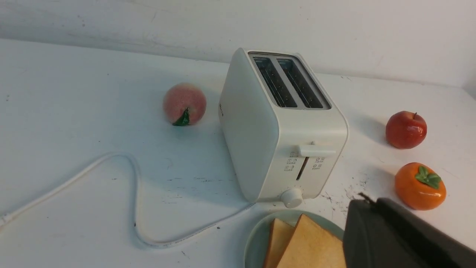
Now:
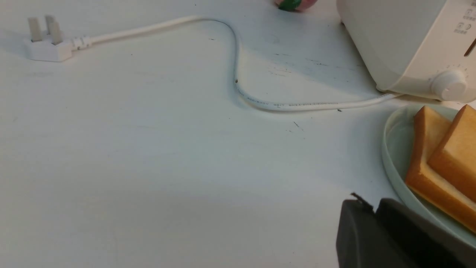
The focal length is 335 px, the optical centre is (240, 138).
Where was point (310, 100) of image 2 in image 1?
[196, 224]
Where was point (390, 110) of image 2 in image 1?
[258, 217]
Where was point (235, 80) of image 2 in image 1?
[134, 223]
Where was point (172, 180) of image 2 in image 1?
out of view
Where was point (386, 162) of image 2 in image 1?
out of view
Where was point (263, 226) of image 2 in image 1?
out of view
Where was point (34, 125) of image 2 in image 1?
out of view
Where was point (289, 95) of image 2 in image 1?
[179, 223]
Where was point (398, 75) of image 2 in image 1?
[255, 197]
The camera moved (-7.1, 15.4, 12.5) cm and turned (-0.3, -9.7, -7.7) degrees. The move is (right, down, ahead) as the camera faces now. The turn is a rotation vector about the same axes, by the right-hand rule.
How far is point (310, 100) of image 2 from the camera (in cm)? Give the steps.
Match in image 1: (196, 224)
Lens distortion: small
Corrected for the turn = (196, 224) rotated by (0.3, 9.7, 7.7) degrees = (242, 218)
Parallax in y = 218 - 100 = 118 px
Pixels from centre = 218 - 138 = 80 px
Depth = (focal length * move down - pixels from centre * move ahead) / parallax = (335 * 15.4 - 80 * 12.5) / 118 = (5159 - 1000) / 118 = 4159 / 118 = 35.2 cm
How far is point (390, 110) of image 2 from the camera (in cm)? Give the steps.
Match in image 1: (258, 217)
Lens distortion: small
Corrected for the turn = (258, 217) rotated by (0.3, 9.7, 7.7) degrees = (305, 222)
Parallax in y = 222 - 110 = 112 px
Pixels from centre = 222 - 138 = 84 px
Depth = (focal length * move down - pixels from centre * move ahead) / parallax = (335 * 15.4 - 84 * 12.5) / 112 = (5159 - 1050) / 112 = 4109 / 112 = 36.7 cm
